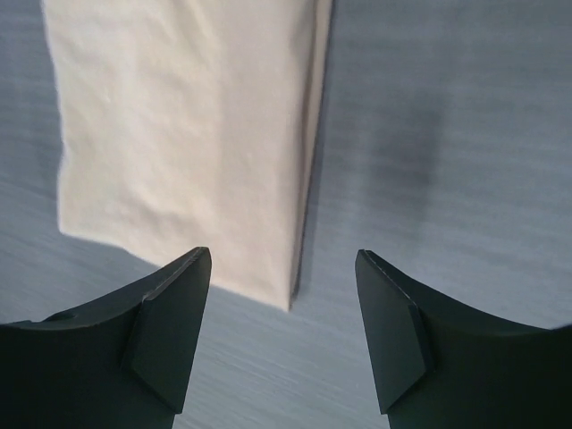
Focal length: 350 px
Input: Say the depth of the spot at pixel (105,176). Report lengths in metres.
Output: Around 0.265 m.
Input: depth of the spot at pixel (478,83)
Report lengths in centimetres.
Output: 16.2 cm or so.
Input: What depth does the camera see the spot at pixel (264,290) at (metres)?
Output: Estimated at 0.231 m.
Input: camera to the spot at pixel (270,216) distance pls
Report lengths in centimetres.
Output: About 22.0 cm from the camera.
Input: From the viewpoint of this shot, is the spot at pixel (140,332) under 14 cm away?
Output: Yes
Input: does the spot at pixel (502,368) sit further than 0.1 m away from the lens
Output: No
